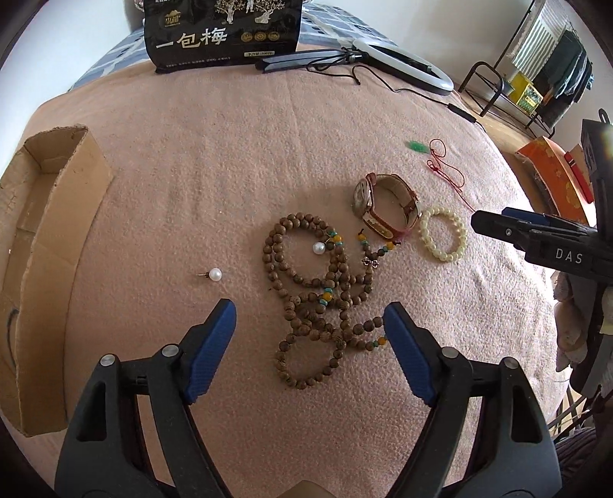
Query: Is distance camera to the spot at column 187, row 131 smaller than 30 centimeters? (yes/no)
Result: yes
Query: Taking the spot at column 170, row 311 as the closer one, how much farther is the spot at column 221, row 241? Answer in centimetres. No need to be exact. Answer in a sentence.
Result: In this image, the spot at column 221, row 241 is behind the spot at column 170, row 311 by roughly 3 centimeters.
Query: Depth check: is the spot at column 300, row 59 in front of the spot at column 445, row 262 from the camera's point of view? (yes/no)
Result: no
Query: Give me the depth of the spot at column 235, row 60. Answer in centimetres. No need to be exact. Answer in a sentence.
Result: Relative to the camera, the spot at column 235, row 60 sits at a depth of 27 centimeters.
